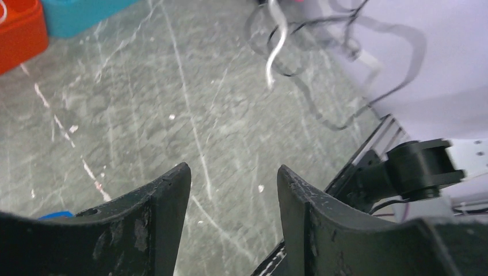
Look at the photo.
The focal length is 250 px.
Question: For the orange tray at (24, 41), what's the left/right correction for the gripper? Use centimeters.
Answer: Estimate: 21.9 centimeters to the left.

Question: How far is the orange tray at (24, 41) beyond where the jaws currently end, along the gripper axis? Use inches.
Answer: The orange tray at (24, 41) is 6.0 inches ahead.

